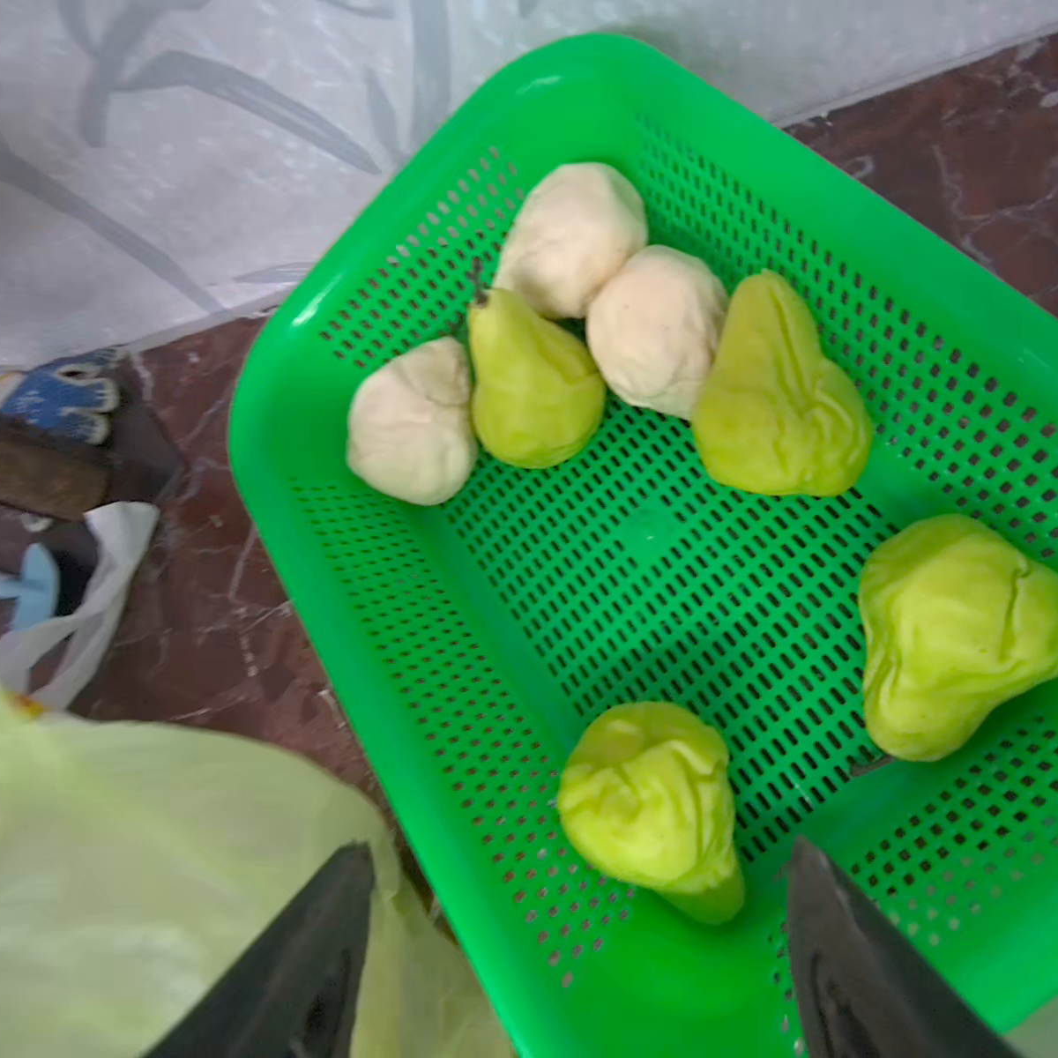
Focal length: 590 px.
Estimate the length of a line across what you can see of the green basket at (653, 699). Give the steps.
Actual size ≈ 26.8 cm
Edges: (451, 917), (1026, 298)
Size in pixels = √((1026 − 451)² + (917 − 298)²) = 845 px
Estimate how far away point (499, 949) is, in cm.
19.9
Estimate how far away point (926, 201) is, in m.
0.304
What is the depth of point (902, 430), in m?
0.255
